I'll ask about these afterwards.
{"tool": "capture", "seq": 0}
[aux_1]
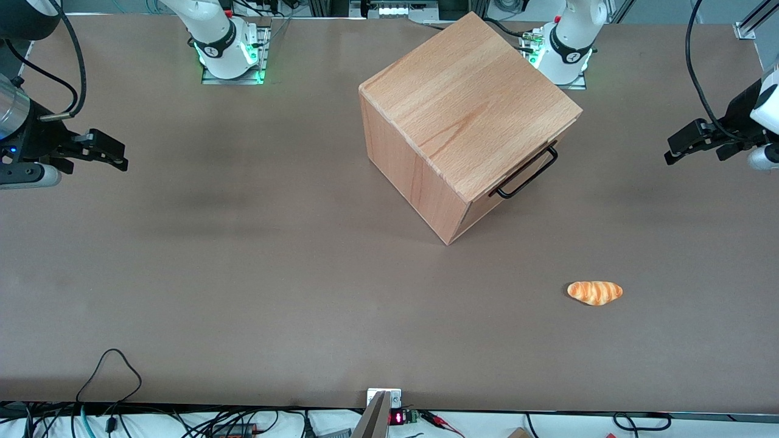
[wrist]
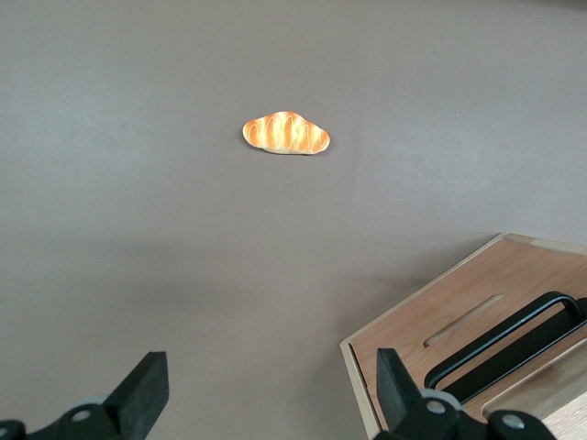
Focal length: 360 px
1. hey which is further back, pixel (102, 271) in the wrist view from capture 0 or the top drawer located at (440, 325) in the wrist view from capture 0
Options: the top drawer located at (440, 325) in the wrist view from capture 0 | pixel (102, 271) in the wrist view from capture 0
pixel (102, 271) in the wrist view from capture 0
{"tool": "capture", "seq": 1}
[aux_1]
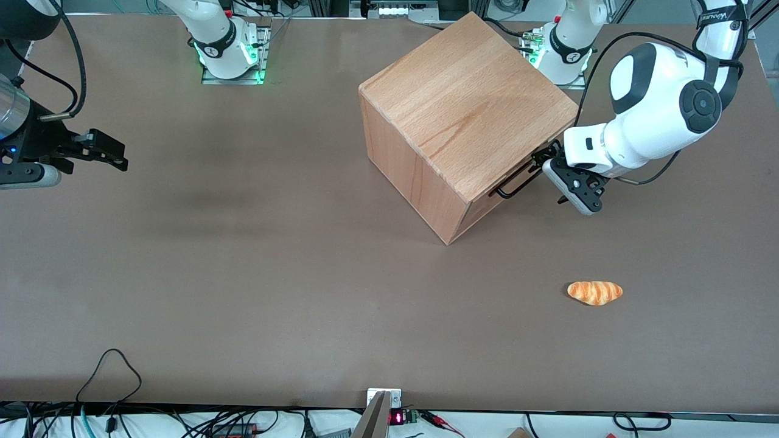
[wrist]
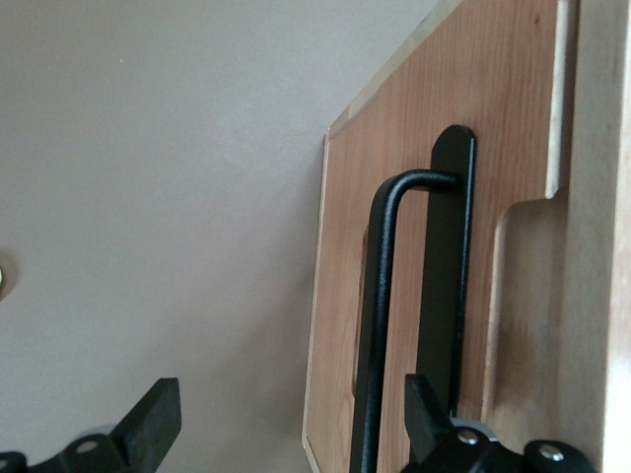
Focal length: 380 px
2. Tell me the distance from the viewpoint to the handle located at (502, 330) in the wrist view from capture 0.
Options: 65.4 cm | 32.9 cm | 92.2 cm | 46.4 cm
32.9 cm
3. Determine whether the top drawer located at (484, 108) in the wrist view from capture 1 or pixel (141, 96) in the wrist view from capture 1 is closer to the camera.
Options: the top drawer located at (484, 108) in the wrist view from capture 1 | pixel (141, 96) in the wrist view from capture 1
the top drawer located at (484, 108) in the wrist view from capture 1
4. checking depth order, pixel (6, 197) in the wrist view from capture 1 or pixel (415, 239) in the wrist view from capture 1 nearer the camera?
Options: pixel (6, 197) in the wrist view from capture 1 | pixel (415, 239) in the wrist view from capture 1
pixel (415, 239) in the wrist view from capture 1
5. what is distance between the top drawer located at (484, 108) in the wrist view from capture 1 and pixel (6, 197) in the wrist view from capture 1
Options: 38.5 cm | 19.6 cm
38.5 cm
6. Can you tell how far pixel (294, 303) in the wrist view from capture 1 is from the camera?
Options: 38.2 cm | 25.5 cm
38.2 cm
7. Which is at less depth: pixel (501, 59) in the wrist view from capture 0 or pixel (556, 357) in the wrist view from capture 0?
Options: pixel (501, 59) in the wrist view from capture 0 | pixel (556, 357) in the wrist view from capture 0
pixel (556, 357) in the wrist view from capture 0
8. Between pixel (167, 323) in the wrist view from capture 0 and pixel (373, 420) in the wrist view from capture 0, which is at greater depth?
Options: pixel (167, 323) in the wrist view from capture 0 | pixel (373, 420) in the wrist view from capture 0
pixel (167, 323) in the wrist view from capture 0
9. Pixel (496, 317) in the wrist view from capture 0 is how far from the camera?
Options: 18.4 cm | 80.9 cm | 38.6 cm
38.6 cm
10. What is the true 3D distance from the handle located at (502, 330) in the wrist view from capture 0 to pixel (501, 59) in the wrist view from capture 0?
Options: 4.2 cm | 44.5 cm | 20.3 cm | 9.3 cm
44.5 cm
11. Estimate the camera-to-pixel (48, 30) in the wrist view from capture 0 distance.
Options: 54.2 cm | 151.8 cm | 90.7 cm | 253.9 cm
54.2 cm
